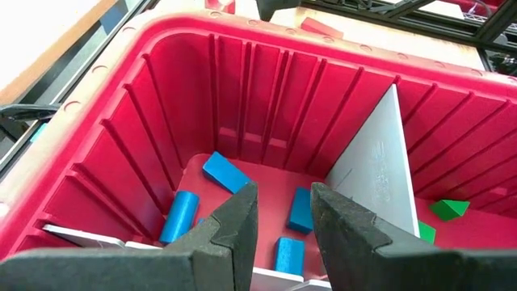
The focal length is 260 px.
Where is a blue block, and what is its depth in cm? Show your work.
Pixel: (220, 169)
Endpoints: (218, 183), (233, 165)
Apparent size = sqrt((233 - 218)^2 + (183 - 165)^2) = 23 px
Actual size ≈ 3.2 cm
Depth = focal length * actual size / apparent size = 260 * 3.2 / 23 = 36.2 cm
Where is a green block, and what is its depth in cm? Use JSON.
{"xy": [449, 209], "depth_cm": 35.4}
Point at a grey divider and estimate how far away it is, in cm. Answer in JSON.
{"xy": [368, 176], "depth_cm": 23.5}
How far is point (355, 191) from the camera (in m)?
0.26
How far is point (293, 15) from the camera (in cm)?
58.6
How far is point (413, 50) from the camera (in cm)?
56.9
